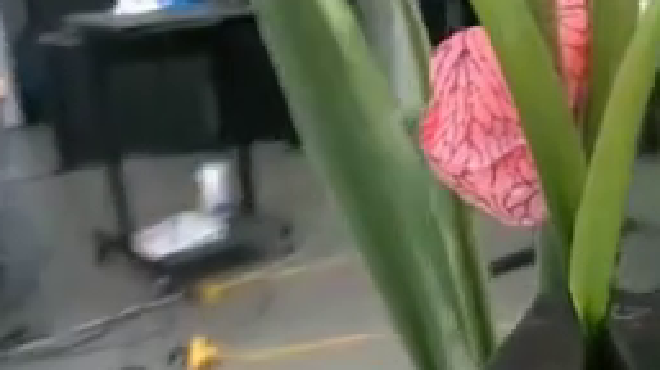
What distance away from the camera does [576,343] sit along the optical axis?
84 millimetres

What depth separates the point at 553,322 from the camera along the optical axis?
9.0 cm

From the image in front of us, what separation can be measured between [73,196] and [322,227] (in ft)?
4.369

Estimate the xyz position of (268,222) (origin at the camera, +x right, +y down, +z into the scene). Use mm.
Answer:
(-246, 161, 3715)

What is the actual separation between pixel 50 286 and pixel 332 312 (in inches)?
43.32

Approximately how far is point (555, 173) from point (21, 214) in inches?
122.89

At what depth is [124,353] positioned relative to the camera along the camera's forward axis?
274.3 cm

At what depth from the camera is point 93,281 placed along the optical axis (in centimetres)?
331.6

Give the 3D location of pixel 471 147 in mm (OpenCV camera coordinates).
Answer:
(21, -5, 119)

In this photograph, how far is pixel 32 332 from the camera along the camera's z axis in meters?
2.939

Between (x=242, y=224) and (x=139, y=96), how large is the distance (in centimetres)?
67.1

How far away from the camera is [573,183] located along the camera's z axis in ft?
0.341

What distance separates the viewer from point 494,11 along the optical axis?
102mm

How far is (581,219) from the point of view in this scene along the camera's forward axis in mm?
100

